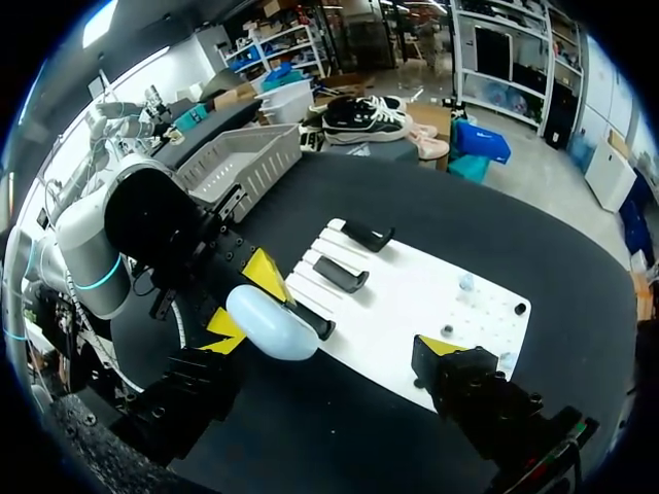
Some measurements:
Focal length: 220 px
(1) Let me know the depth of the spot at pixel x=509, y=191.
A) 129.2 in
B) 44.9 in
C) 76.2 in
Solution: B)
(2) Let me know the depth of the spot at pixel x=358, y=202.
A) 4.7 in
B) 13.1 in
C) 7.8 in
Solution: B)
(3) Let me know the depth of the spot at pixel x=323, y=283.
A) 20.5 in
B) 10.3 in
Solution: B)
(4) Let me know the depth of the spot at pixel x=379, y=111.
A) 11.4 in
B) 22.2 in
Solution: B)
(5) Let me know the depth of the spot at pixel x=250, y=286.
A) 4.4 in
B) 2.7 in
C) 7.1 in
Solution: A)
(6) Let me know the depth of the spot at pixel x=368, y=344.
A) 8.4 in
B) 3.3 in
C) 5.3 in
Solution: A)
